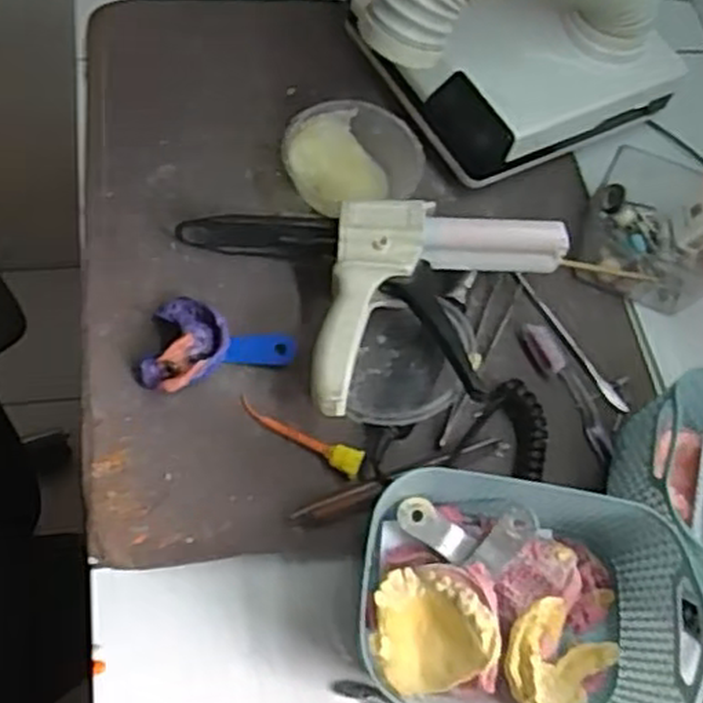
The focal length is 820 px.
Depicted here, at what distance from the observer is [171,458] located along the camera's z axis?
51.4 centimetres

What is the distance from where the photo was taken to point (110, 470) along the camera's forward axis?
504mm

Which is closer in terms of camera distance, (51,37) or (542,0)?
(542,0)

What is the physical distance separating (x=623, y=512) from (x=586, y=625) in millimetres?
82

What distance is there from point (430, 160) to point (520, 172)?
7.0cm

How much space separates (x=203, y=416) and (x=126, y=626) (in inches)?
5.13

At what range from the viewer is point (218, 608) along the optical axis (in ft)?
1.580

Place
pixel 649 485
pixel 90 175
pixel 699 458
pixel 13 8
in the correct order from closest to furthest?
1. pixel 649 485
2. pixel 699 458
3. pixel 90 175
4. pixel 13 8

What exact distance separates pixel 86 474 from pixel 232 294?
0.153m

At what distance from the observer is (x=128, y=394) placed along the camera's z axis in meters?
0.525

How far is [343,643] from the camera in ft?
1.596

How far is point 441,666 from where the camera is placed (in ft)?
1.448

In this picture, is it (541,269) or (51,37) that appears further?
(51,37)

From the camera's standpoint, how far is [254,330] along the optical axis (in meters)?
0.551

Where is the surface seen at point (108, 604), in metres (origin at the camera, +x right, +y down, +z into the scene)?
(-0.139, 0.143, 0.474)

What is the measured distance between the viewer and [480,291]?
60.3 centimetres

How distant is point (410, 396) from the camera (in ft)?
1.729

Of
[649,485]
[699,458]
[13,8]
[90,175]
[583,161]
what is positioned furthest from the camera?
[13,8]

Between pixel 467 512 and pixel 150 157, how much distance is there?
1.137 feet

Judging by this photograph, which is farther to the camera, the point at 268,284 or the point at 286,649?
the point at 268,284

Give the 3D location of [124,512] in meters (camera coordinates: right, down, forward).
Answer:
(-0.136, 0.095, 0.496)

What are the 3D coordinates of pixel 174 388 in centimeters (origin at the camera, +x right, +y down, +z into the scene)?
(-11.2, 2.2, 51.8)

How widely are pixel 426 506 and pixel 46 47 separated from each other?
2.542 ft
